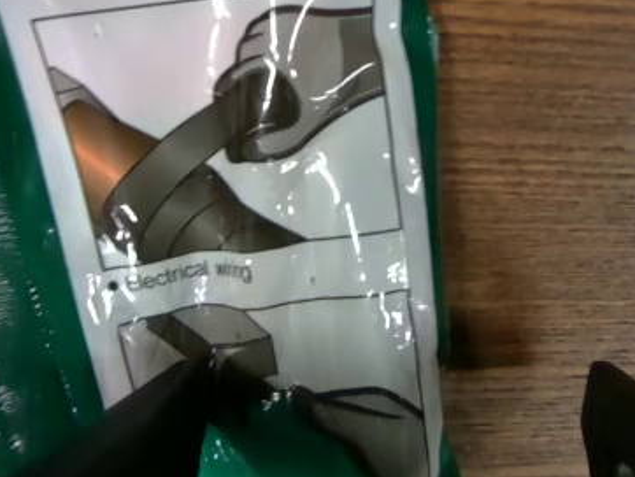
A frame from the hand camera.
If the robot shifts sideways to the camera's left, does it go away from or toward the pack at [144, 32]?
toward
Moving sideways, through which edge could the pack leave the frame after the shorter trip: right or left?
left
